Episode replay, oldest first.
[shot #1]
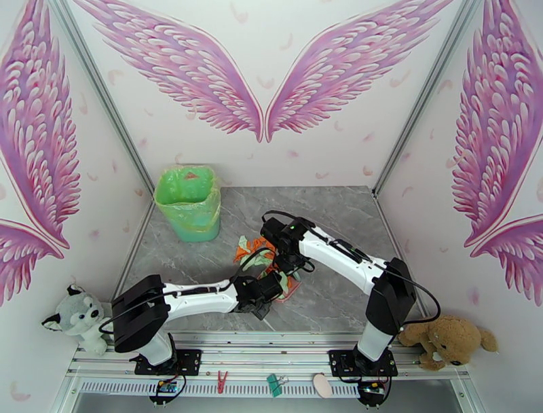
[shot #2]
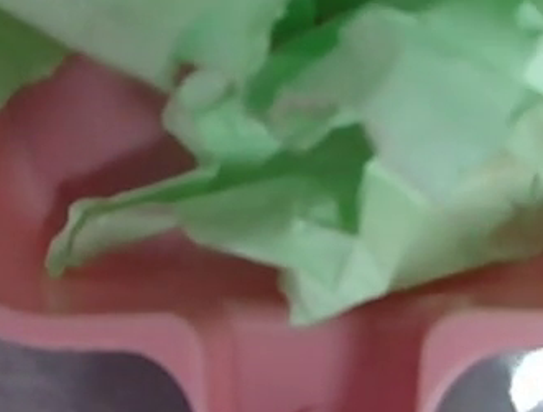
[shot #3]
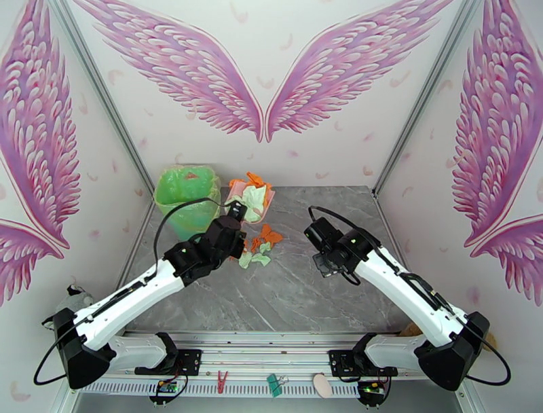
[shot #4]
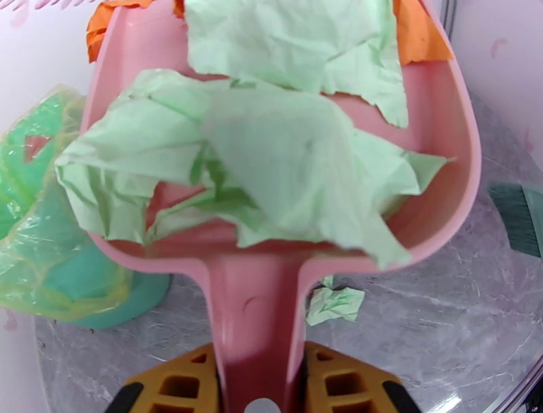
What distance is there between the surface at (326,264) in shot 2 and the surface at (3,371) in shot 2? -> roughly 7.8 cm
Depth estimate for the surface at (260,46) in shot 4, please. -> 8.0 cm from the camera.
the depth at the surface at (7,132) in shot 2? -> That's 10.8 cm.
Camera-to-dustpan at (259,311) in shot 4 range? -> Depth: 6.7 cm.
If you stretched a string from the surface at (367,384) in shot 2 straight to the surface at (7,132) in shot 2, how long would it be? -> Estimated: 7.2 cm.
